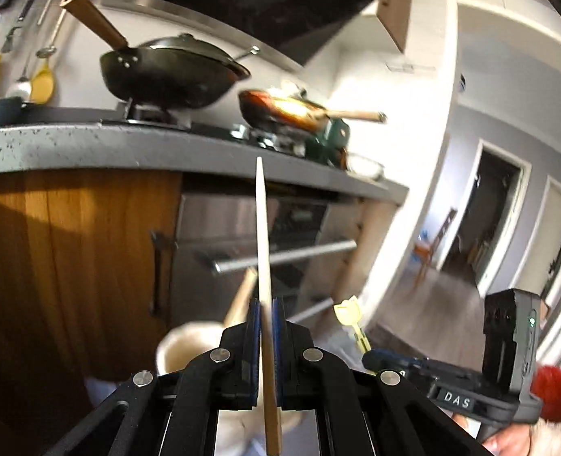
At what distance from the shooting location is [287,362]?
0.075 metres

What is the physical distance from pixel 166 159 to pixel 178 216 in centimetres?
9.9

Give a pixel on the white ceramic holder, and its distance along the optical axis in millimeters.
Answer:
(183,351), 164 millimeters

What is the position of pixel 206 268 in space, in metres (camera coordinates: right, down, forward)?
(-0.127, 0.069, 0.414)

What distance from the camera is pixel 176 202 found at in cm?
32.5

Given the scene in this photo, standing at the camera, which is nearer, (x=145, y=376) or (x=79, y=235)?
(x=145, y=376)

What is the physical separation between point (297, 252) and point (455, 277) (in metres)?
3.612

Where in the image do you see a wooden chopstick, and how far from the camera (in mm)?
(264, 237), 154 mm

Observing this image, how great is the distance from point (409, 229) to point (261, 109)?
824 mm

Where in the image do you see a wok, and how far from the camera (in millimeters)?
(170,75), 372 millimeters

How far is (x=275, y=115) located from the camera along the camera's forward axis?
667mm

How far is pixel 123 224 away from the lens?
0.276 m

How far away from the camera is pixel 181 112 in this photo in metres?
0.502

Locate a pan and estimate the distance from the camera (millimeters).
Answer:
(288, 111), 652 millimeters

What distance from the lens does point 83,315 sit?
262 millimetres

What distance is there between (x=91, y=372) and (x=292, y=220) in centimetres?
50.8

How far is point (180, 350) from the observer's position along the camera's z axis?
16.1cm

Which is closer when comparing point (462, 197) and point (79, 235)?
point (79, 235)

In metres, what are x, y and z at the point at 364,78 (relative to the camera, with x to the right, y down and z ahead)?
(0.457, -0.812, 1.122)

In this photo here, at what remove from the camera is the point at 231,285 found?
0.479 metres

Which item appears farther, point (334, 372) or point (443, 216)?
point (443, 216)
